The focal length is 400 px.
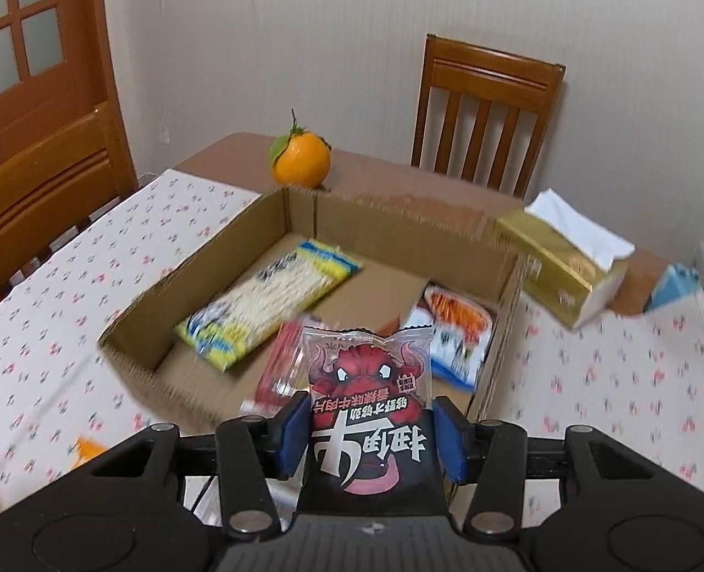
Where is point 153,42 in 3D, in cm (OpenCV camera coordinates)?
(-89.7, -109.8, 143.9)

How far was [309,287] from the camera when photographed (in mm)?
365

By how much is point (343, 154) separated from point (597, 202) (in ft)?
2.873

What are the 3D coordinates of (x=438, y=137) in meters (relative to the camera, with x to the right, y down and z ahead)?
(0.250, -0.441, 1.138)

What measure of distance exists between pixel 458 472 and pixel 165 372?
0.920 ft

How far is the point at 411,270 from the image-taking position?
15.97 inches

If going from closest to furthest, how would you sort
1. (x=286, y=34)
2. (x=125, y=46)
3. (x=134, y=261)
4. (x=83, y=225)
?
(x=134, y=261) < (x=83, y=225) < (x=286, y=34) < (x=125, y=46)

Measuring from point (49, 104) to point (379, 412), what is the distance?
2121 mm

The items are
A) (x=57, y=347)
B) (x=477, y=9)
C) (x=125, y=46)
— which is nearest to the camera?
(x=57, y=347)

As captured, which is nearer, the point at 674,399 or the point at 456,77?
the point at 674,399

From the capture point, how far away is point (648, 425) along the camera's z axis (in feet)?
0.934

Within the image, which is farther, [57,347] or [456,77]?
[456,77]

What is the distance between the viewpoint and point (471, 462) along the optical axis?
0.299 feet

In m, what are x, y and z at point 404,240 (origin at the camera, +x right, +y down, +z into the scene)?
(0.050, -0.044, 0.389)

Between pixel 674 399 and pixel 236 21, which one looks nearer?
pixel 674 399

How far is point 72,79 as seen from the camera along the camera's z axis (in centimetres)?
143.8

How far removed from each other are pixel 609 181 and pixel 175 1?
5.670ft

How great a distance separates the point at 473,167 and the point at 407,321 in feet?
3.041

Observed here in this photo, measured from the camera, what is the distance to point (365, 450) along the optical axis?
0.121 m

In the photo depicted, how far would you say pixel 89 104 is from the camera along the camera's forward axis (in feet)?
5.228

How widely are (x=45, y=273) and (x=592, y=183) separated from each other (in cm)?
129.8

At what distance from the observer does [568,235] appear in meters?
0.388

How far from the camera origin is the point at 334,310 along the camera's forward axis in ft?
1.205
